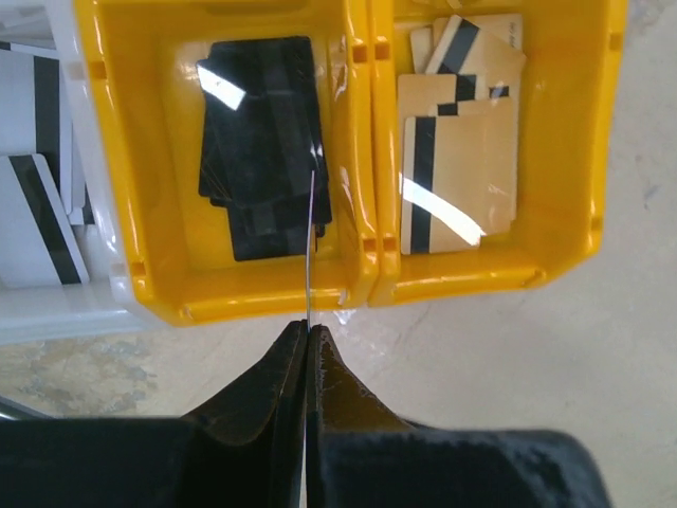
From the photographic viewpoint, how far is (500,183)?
0.292 meters

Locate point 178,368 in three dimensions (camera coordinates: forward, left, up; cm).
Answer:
(32.2, 11.5, -8.2)

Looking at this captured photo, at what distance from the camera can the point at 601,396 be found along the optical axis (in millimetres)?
376

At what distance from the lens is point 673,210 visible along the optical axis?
0.331 meters

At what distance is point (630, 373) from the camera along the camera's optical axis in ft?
1.222

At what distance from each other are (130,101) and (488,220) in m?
0.218

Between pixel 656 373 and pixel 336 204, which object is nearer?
pixel 336 204

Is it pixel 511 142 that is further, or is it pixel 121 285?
pixel 511 142

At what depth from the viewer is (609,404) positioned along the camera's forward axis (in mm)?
380

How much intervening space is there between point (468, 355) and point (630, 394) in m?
0.155

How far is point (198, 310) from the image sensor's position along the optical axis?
0.855 ft

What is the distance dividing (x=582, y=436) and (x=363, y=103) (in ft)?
1.149

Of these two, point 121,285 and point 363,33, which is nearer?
point 363,33

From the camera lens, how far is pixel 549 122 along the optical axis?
25.7cm

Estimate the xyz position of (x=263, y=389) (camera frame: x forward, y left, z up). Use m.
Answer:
(0.088, 0.015, -0.026)

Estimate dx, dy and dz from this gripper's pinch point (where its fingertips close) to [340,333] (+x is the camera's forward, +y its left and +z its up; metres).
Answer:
(0.181, -0.010, -0.032)

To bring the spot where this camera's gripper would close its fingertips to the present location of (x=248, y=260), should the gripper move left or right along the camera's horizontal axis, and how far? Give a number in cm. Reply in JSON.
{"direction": "left", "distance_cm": 4.9}

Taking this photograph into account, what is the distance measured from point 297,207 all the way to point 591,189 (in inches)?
6.38

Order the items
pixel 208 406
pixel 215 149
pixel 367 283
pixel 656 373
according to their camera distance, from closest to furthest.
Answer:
1. pixel 208 406
2. pixel 367 283
3. pixel 215 149
4. pixel 656 373

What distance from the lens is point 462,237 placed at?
0.297 metres

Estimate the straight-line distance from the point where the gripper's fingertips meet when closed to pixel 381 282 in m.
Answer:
0.098

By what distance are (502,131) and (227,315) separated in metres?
0.202

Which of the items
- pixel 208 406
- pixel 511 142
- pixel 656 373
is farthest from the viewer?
pixel 656 373

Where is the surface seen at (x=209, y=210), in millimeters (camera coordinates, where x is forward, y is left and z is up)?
(283, 81, 27)

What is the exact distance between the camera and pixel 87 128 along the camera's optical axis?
195 mm

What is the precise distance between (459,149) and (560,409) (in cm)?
24.1

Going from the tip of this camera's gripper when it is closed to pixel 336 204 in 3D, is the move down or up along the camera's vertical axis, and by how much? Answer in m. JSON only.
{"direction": "up", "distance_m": 0.056}
